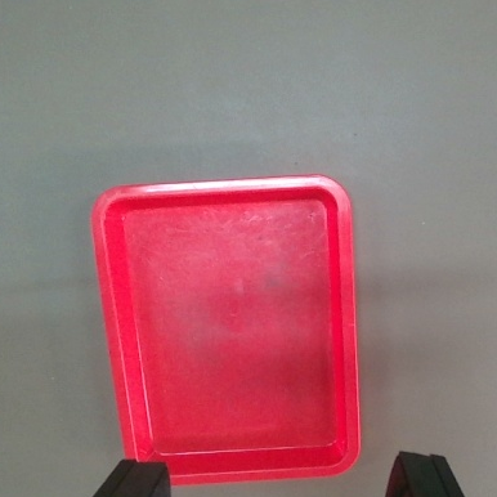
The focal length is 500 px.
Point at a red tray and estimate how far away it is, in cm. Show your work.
Pixel: (227, 276)
Opposite edges: (219, 182), (236, 479)
Span in the image = √((236 - 219)² + (479 - 182)²) = 297 px
Actual span ≈ 32.9 cm
Distance = focal length × actual span / span in the image = 500 × 32.9 / 297 = 55.4 cm
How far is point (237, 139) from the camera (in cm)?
51.8
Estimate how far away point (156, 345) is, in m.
0.562
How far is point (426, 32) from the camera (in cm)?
50.0
